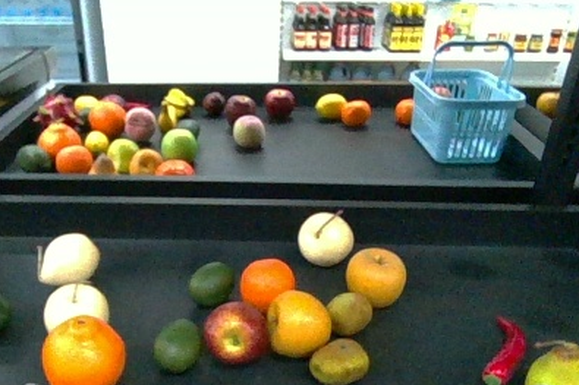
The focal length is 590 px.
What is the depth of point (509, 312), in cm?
83.7
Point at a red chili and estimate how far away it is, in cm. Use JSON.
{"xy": [500, 371], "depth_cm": 70.2}
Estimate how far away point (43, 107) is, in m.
1.620
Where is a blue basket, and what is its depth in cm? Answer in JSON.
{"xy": [461, 129], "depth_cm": 141.2}
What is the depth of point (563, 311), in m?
0.842
